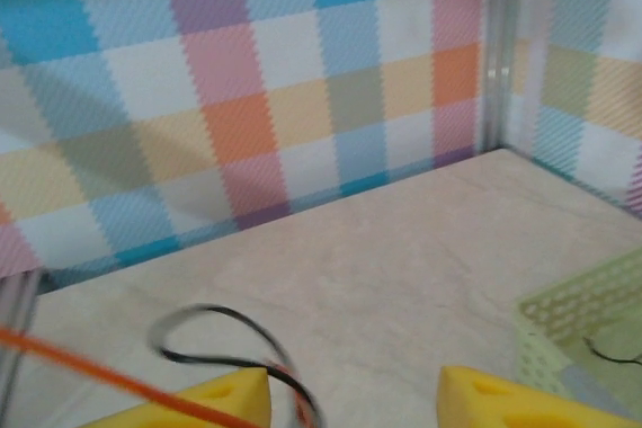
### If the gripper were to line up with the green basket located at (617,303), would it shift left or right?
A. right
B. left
A. right

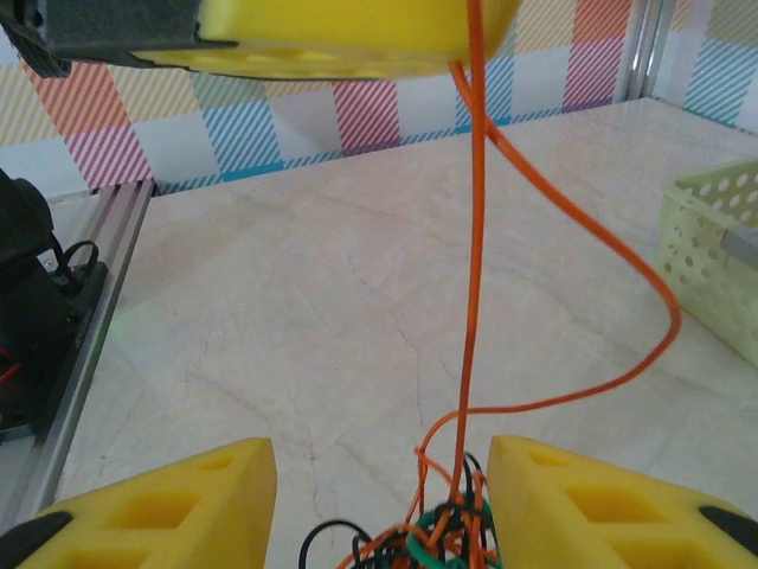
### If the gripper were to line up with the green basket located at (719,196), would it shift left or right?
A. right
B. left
A. right

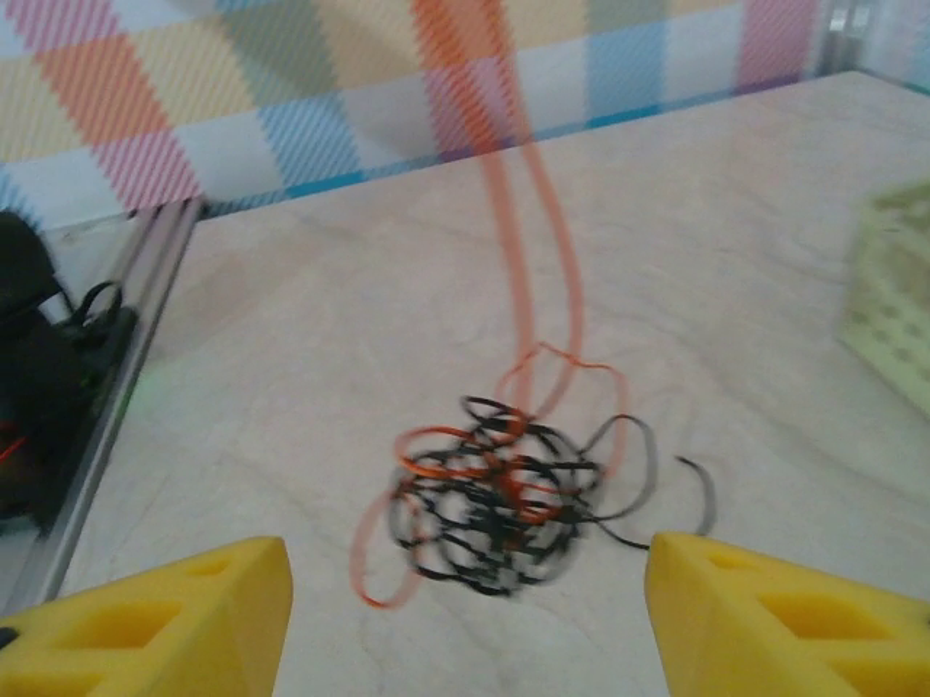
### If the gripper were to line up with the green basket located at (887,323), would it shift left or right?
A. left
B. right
B. right

